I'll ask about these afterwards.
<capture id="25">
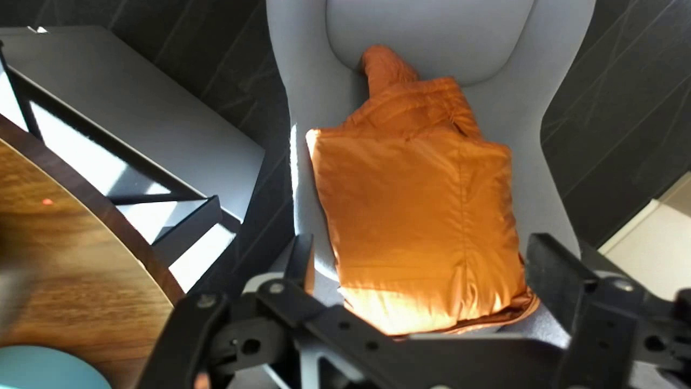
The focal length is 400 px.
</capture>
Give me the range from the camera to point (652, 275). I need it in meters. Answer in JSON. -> {"answer_m": 1.617}
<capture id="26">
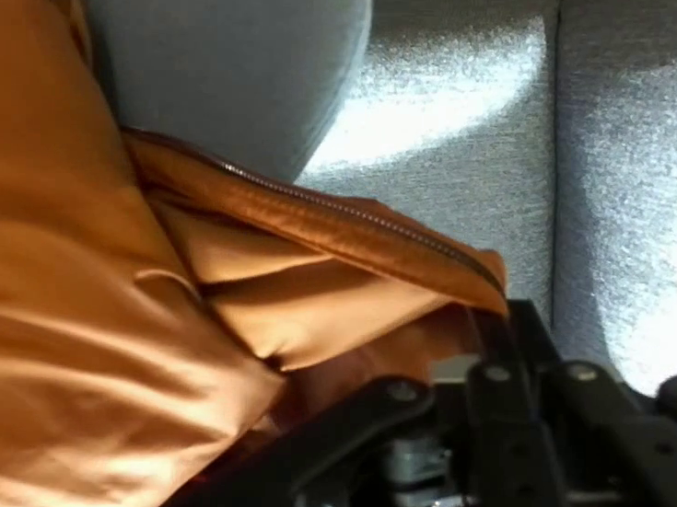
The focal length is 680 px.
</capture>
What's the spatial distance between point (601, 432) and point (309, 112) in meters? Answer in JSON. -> {"answer_m": 0.196}
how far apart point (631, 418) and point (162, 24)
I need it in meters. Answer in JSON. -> {"answer_m": 0.257}
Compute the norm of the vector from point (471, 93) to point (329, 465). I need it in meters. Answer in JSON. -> {"answer_m": 0.703}
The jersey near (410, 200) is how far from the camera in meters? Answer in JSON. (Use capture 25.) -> {"answer_m": 0.645}
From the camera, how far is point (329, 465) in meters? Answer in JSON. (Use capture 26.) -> {"answer_m": 0.100}
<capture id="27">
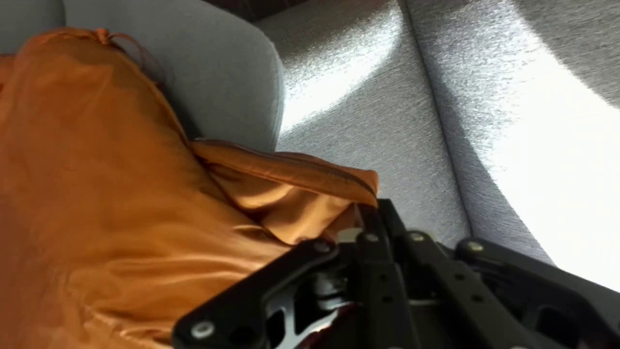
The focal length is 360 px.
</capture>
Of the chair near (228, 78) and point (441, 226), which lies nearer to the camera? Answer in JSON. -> {"answer": "chair near (228, 78)"}
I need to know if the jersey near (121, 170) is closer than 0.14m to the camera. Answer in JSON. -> {"answer": false}
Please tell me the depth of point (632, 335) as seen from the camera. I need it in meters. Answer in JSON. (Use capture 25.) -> {"answer_m": 0.088}
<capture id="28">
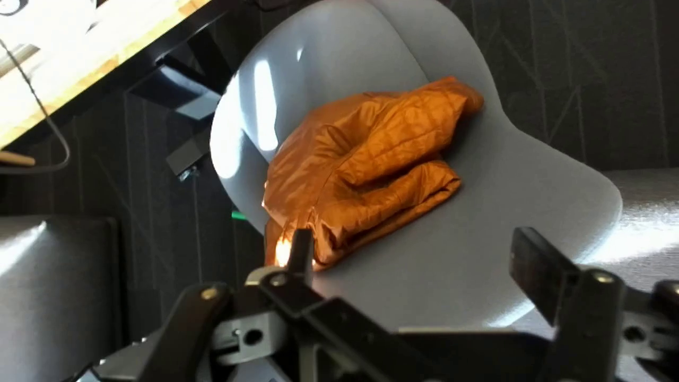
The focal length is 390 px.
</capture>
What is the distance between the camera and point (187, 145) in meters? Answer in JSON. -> {"answer_m": 1.414}
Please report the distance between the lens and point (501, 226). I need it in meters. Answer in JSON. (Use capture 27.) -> {"answer_m": 0.869}
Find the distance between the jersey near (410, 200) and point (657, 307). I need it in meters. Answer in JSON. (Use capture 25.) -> {"answer_m": 0.532}
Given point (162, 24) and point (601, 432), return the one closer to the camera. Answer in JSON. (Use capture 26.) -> {"answer": "point (601, 432)"}
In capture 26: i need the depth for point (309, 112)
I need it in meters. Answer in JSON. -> {"answer_m": 0.271}
